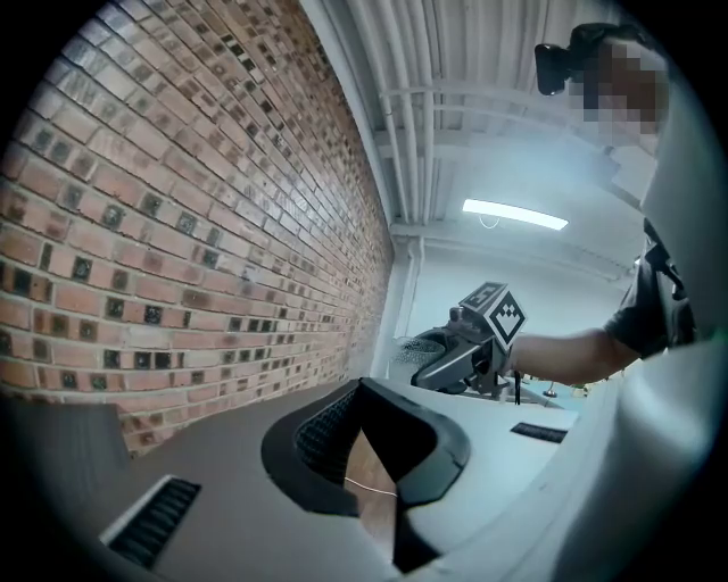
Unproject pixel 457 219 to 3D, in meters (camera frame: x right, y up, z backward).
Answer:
(1.482, 1.104, -2.365)

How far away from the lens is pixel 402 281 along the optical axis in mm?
2949

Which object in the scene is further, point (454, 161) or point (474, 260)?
point (474, 260)

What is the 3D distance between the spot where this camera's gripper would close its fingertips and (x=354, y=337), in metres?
1.67

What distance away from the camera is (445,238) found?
2.19m

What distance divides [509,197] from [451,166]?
0.90m

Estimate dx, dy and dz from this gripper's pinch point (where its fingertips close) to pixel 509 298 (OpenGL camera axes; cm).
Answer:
(18.3, 4.3, -7.5)

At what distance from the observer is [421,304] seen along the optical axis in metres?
2.60

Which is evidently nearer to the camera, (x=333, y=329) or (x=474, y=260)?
(x=333, y=329)

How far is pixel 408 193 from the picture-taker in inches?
69.94

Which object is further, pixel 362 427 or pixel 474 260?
pixel 474 260

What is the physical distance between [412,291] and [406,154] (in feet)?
6.20

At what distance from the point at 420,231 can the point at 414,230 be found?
8.2 cm

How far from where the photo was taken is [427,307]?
2.58 meters

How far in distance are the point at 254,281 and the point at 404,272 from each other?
8.802 ft

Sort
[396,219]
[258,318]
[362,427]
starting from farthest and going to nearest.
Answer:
[396,219]
[258,318]
[362,427]

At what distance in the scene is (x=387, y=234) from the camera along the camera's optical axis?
2300mm

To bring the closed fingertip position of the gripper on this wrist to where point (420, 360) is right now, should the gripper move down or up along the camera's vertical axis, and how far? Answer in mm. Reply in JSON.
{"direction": "down", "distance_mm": 33}

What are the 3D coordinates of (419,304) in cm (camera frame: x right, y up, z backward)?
(88.6, -21.5, -261.5)

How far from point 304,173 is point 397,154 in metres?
1.05

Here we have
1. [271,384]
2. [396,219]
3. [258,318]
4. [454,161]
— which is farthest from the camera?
[396,219]

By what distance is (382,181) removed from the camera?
169.7 cm

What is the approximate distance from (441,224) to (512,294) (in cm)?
244.0

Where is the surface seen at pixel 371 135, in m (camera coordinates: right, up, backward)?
(0.075, 1.348, -1.189)

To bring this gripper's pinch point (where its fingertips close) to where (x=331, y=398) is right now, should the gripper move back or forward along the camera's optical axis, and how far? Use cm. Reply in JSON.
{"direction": "back", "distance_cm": 2.9}

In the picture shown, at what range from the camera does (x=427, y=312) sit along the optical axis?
2564 millimetres

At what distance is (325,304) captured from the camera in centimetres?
106.8
